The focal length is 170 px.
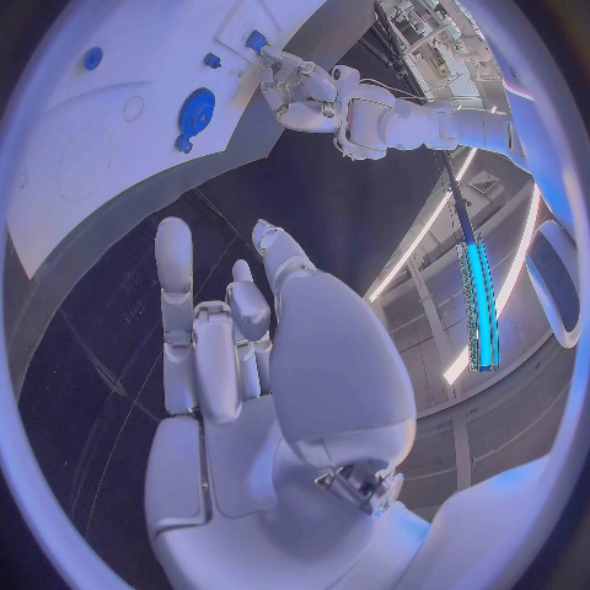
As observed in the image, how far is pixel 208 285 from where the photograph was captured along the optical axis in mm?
718

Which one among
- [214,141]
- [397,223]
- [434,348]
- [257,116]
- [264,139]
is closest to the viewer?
[214,141]

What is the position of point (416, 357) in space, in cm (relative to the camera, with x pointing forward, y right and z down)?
(215.6, 206.1, 81.9)

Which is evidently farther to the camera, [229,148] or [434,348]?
[434,348]

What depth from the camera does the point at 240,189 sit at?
34.82 inches

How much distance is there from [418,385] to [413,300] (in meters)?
1.12

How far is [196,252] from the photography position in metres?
0.71

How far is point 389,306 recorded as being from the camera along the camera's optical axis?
2.59m

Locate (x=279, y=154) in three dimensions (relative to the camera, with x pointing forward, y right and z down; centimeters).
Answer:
(81.3, -5.5, -63.8)

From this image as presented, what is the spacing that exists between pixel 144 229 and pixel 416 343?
3400 millimetres

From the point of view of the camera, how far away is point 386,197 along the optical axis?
100.7cm

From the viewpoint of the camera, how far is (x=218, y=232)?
31.92 inches

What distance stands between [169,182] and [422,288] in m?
2.94

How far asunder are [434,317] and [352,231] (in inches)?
67.69

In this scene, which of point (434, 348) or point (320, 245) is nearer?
point (320, 245)

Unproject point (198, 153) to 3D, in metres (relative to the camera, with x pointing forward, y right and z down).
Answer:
(0.235, -0.167, -0.209)

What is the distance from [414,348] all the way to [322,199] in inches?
101.53

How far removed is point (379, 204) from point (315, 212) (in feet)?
1.60

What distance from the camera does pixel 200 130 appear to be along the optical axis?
17.4cm

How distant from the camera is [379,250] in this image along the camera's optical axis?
118.7 cm

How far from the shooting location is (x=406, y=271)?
254.2cm

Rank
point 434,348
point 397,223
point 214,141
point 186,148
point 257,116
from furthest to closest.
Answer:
point 434,348 > point 397,223 > point 257,116 > point 214,141 > point 186,148

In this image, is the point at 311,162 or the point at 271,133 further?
the point at 311,162
